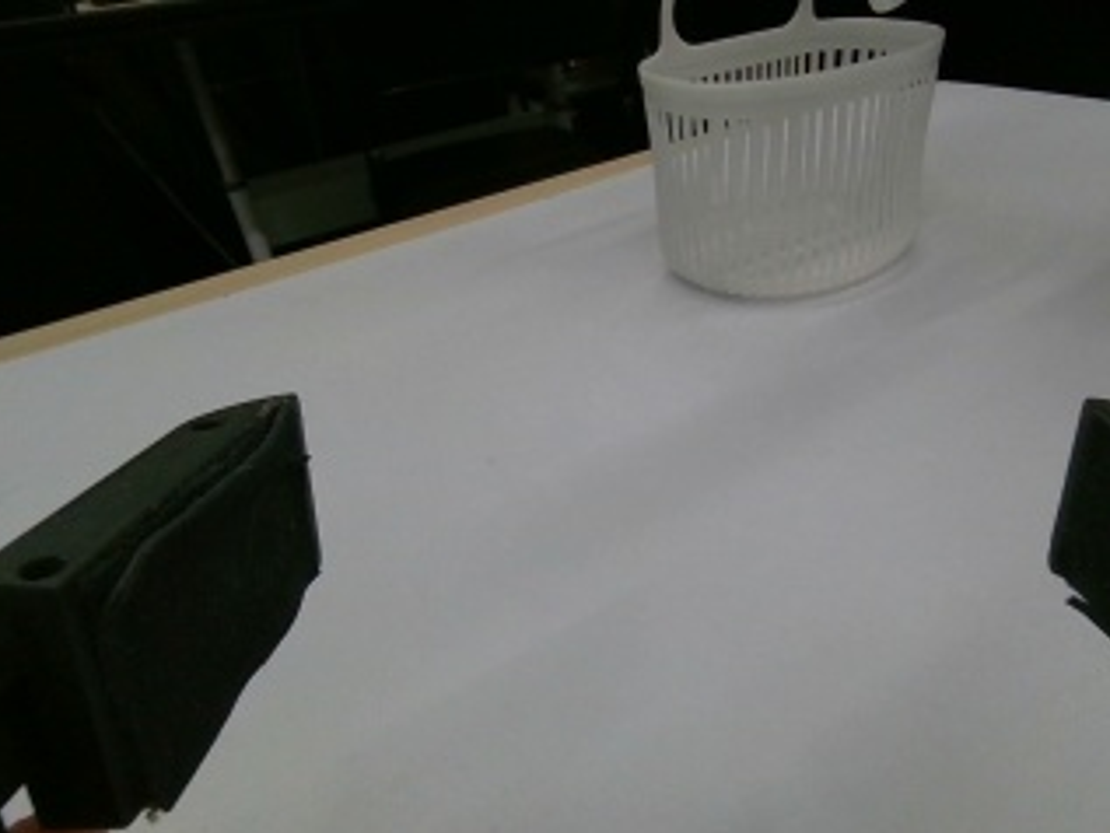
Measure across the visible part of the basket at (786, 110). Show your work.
True size ≈ 11.8 cm
Edge pixels: (650, 130), (917, 169)
Size in the image = √((917 - 650)² + (169 - 130)²) = 270 px
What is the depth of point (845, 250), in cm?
32.9
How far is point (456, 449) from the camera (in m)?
0.27
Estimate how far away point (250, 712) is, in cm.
18.6
